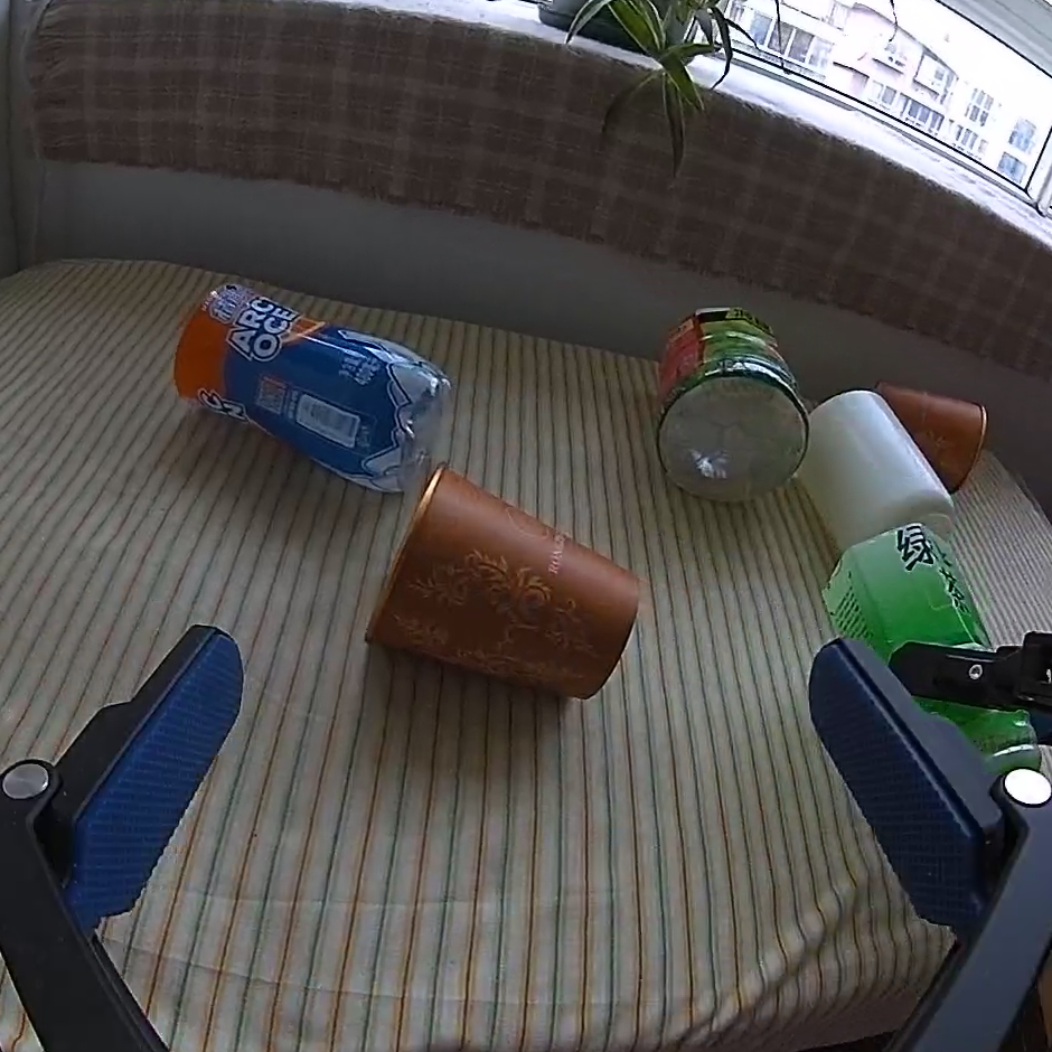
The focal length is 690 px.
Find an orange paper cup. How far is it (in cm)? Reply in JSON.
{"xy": [508, 603], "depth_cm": 22.1}
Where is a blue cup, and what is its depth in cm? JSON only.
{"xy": [316, 402], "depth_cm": 28.6}
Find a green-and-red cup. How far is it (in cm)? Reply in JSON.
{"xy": [722, 406], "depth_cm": 34.1}
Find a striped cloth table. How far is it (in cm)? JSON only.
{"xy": [71, 518], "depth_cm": 25.2}
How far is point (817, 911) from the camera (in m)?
0.196
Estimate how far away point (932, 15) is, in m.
0.988
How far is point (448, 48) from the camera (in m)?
0.387
